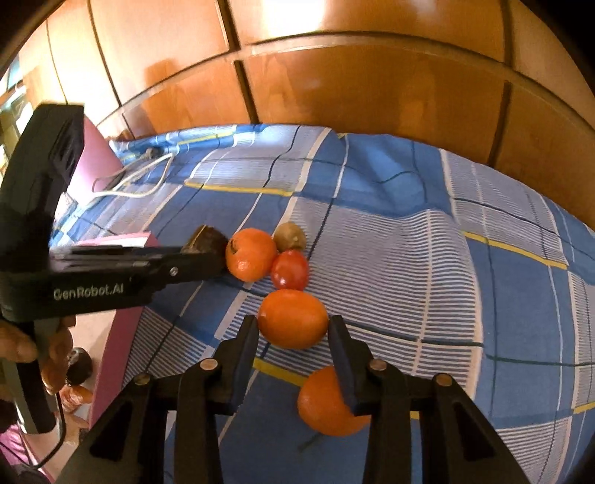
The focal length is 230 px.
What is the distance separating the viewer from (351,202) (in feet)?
0.67

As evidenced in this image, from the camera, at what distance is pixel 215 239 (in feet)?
0.54

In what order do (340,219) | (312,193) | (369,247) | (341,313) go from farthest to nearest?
(312,193) → (340,219) → (369,247) → (341,313)

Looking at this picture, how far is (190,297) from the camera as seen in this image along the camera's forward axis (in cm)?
17.3

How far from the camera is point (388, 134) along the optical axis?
268 mm

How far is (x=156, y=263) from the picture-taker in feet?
0.35

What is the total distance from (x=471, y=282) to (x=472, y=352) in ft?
0.16

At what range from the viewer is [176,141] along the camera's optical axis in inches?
15.18

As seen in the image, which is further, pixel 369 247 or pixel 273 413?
pixel 369 247

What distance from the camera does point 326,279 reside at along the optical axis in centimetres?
16.4

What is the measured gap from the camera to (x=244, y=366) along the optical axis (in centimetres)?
8.4

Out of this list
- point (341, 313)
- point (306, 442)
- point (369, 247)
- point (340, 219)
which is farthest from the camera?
point (340, 219)

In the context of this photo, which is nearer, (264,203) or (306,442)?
(306,442)

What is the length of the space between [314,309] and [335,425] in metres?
0.06

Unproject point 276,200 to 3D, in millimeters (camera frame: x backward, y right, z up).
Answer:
(-223, -17, 59)

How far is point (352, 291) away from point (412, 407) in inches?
3.91

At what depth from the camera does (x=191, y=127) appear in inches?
14.48

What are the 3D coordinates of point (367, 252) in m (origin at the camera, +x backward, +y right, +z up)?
(-0.171, 0.058, 0.005)

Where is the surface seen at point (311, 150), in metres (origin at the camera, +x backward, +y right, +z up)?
(-0.238, 0.021, 0.123)

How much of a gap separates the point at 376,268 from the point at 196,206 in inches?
8.07

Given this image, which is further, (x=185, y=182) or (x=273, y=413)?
(x=185, y=182)

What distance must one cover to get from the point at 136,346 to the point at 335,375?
0.518ft

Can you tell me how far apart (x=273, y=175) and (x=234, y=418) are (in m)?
0.23
